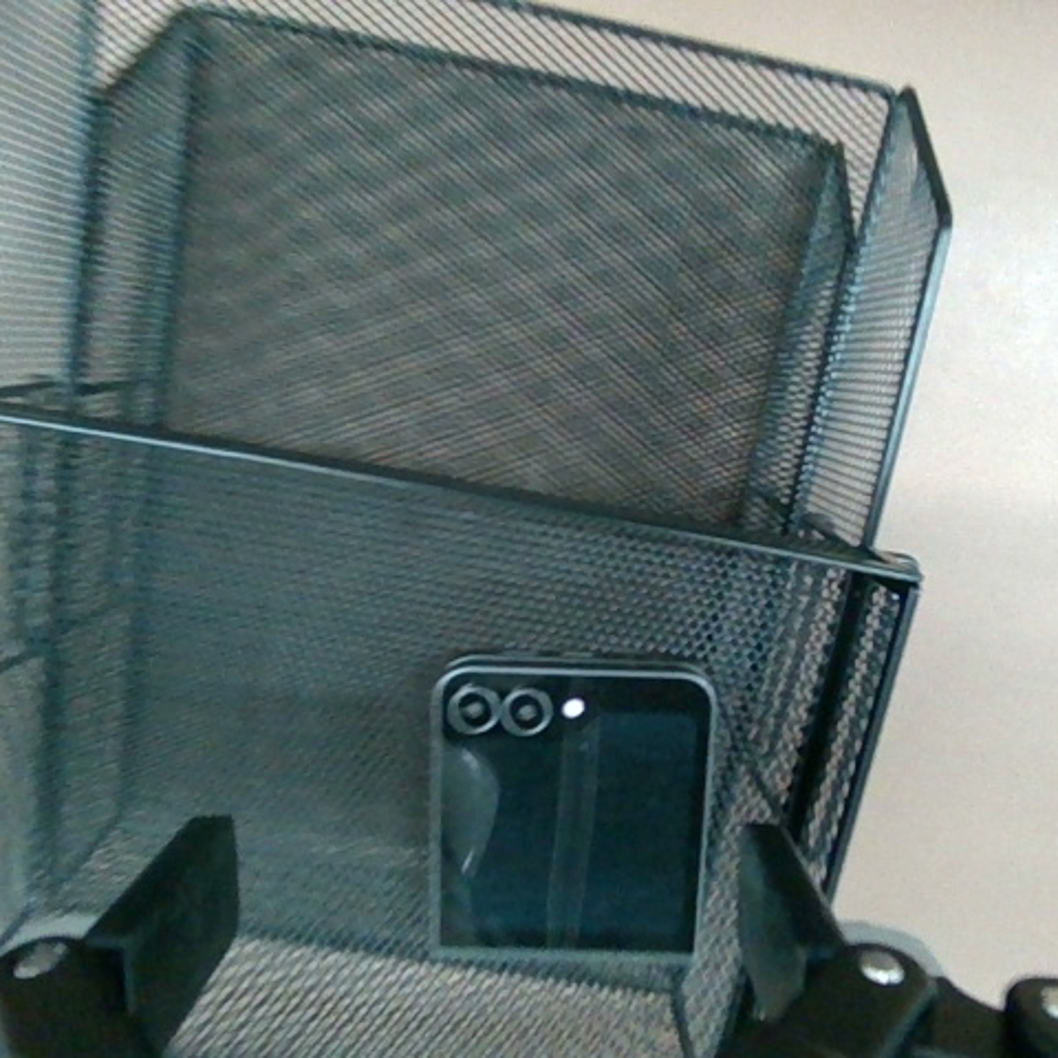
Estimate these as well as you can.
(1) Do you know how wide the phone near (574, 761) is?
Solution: 7.1 cm.
